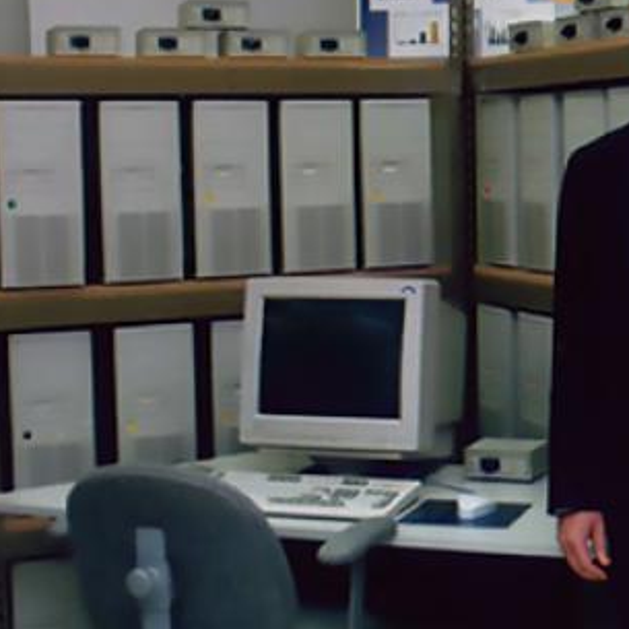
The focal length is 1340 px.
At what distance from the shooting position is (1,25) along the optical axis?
431cm

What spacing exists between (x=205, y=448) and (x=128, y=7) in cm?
198

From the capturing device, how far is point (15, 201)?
2.71m

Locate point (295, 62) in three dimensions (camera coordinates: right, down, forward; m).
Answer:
(-0.04, -0.55, 2.92)

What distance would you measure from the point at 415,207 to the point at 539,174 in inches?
12.9

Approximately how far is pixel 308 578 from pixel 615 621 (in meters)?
0.65

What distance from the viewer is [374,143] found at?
3.01 metres

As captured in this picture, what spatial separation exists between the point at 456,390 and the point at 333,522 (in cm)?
59

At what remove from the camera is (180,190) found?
287 centimetres

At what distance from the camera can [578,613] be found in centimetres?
278

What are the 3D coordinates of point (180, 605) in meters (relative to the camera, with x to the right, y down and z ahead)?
(-0.22, 0.46, 2.15)

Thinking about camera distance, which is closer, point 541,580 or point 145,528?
point 145,528

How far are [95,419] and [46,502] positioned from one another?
375mm

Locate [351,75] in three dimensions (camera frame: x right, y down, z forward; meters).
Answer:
(0.08, -0.53, 2.95)

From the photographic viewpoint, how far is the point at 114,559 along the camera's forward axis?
2174 mm

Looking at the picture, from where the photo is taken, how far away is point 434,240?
313 cm

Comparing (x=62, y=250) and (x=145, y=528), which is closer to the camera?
(x=145, y=528)

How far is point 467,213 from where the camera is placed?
10.2ft

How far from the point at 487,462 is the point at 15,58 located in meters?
1.25

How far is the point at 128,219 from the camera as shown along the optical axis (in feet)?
9.22

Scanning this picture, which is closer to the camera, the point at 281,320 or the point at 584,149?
the point at 584,149
